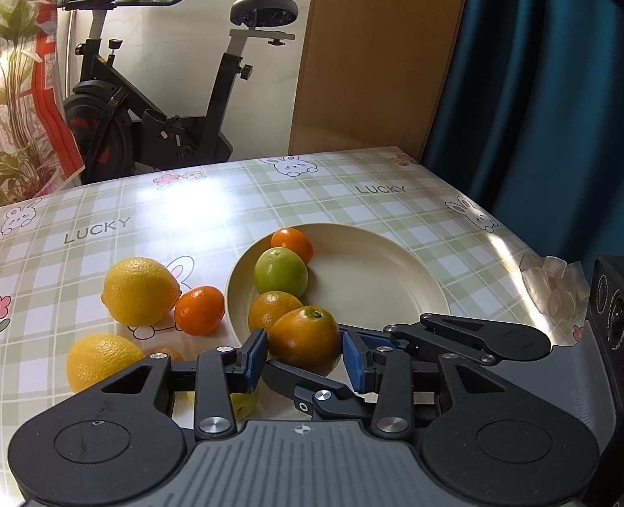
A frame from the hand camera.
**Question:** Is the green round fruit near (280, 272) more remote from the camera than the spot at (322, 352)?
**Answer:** Yep.

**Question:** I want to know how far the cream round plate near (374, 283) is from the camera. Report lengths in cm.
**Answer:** 29.7

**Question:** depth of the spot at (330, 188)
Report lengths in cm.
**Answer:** 44.0

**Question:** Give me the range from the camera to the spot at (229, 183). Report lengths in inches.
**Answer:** 16.4

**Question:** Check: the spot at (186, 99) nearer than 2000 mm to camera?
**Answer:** Yep.

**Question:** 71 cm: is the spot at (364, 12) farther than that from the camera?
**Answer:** Nope.

